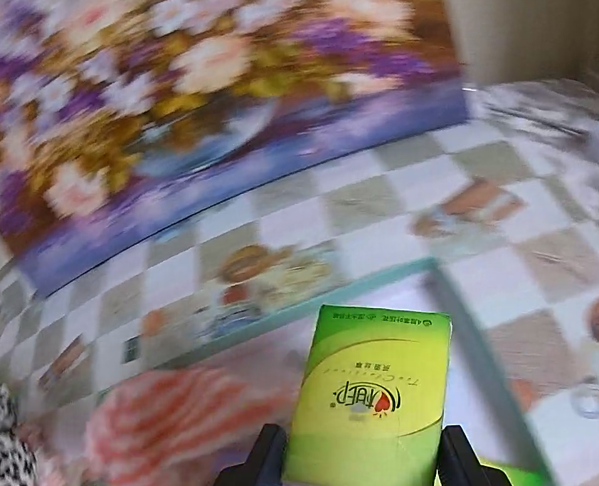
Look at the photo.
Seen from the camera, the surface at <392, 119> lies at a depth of 0.387 meters.
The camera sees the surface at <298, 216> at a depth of 0.363 meters.
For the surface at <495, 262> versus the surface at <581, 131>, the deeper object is the surface at <581, 131>.
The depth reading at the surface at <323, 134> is 0.392 meters.
